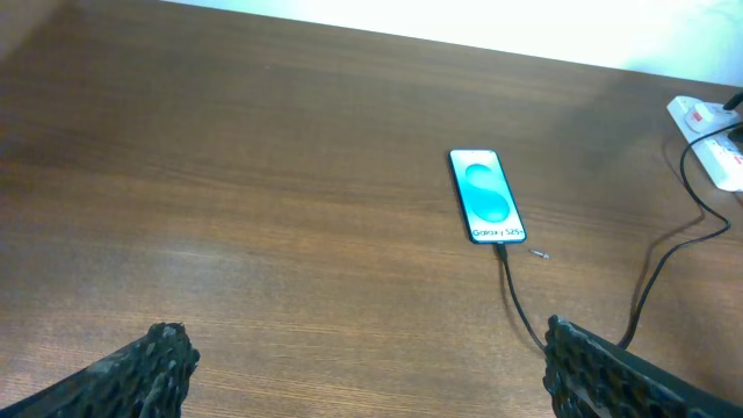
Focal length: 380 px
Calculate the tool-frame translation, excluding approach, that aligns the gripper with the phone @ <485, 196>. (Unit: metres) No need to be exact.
right by 0.15 m, then down by 0.14 m
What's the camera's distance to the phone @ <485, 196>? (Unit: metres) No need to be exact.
approximately 0.51 m
